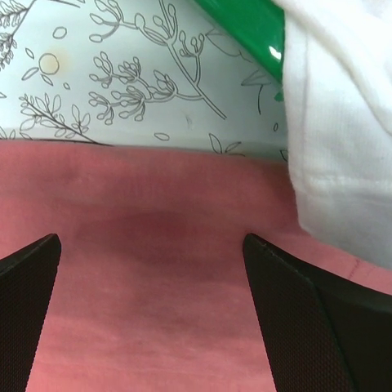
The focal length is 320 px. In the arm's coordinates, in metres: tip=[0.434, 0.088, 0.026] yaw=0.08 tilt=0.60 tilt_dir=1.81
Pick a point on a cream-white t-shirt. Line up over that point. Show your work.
Cream-white t-shirt: pixel (350, 122)
Going straight down, the gripper lands at: (153, 233)
Error right in the image ≈ 0.053 m
Error up in the image ≈ 0.057 m
Image right, in the arm's axes = (cos(yaw), sin(yaw)) = (cos(0.08), sin(0.08)) = (0.997, 0.080)
Image up, in the arm's axes = (-sin(yaw), cos(yaw)) = (-0.080, 0.997)
Move = error right · image right + error up · image up = 0.053 · (0.997, 0.080) + 0.057 · (-0.080, 0.997) = (0.048, 0.061) m
Target = tip + move = (0.434, 0.088) + (0.048, 0.061) = (0.482, 0.149) m
Length of the move = √(0.048² + 0.061²) = 0.078 m
Already lined up (within 0.02 m)? 0.078 ≥ 0.02, so no
